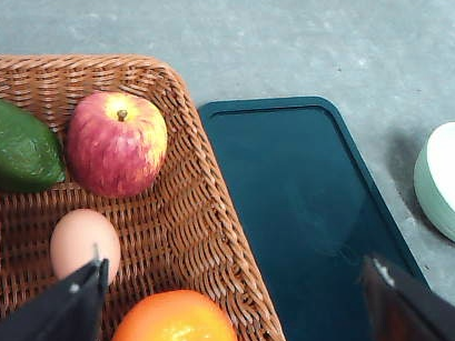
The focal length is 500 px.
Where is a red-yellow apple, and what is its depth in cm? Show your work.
Location: (116, 151)
Endpoints: (116, 92), (116, 196)
Apparent size = 196 − 92 = 104 px
True size ≈ 7.4 cm
Distance = focal length × true size / apparent size = 500 × 7.4 / 104 = 35.6 cm
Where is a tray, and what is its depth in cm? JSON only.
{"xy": [310, 207], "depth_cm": 46.1}
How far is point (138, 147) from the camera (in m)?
0.34
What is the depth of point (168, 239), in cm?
38.5
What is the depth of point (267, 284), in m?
0.40
